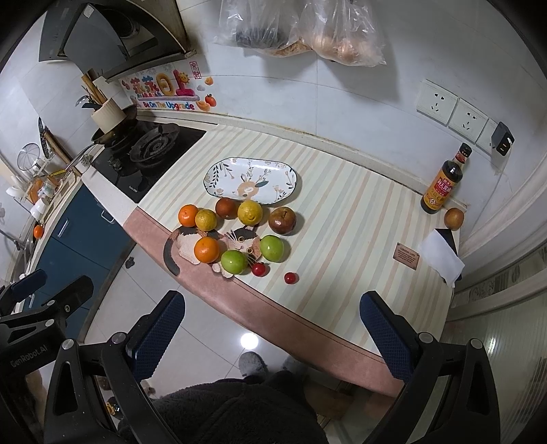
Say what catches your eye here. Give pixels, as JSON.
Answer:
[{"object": "dark fleecy garment", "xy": [236, 410]}]

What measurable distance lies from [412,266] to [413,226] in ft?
0.388

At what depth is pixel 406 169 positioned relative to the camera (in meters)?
0.518

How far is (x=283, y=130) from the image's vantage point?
65.6cm

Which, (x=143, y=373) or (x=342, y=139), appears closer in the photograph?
(x=143, y=373)

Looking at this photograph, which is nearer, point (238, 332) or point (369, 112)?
point (369, 112)

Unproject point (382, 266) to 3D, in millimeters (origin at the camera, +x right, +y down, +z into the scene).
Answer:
(265, 82, 454)

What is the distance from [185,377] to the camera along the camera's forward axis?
3.304 feet

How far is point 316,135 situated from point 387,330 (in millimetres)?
654

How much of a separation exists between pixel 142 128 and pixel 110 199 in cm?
50.2

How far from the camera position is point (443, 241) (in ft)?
1.442

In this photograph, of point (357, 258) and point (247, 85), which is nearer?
point (357, 258)

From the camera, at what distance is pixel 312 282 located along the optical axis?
458 millimetres

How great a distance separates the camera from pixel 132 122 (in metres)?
0.816

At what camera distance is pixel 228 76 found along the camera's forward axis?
1.830ft

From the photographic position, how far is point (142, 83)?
746 millimetres

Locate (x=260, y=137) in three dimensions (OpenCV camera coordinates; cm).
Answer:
(-4.0, -34.3, 70.8)

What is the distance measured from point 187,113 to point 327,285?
3.038 feet
